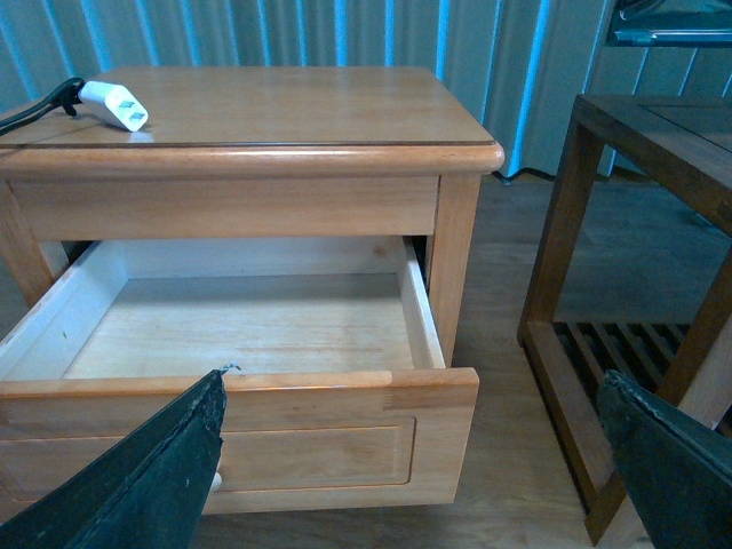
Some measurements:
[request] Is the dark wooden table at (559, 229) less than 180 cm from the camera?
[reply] Yes.
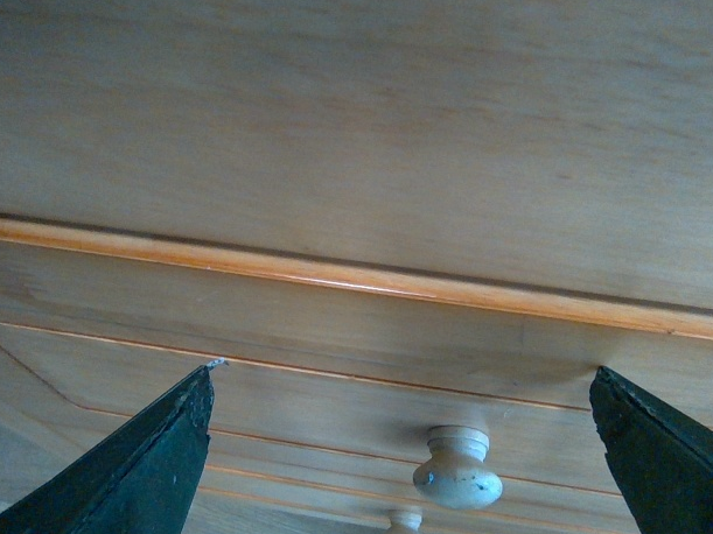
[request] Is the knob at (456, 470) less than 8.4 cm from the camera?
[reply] No.
